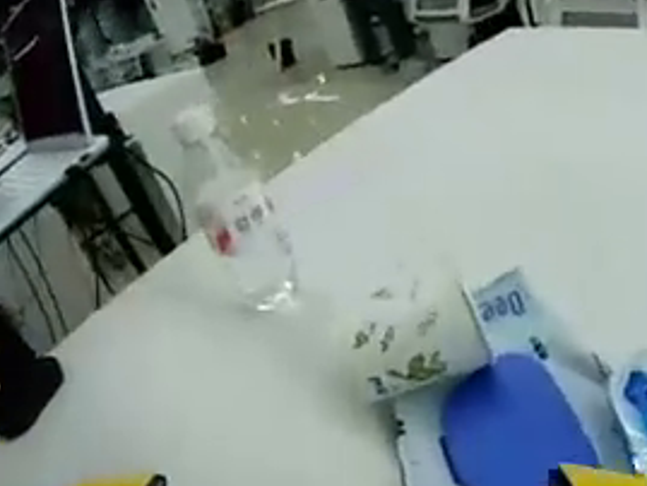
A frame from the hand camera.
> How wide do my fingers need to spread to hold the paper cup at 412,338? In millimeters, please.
72 mm
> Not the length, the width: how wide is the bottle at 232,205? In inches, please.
2.3 in
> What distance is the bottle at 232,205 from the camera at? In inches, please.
14.7 in
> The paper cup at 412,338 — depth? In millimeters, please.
267 mm
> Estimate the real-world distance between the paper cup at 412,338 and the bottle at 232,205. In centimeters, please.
18.3 cm
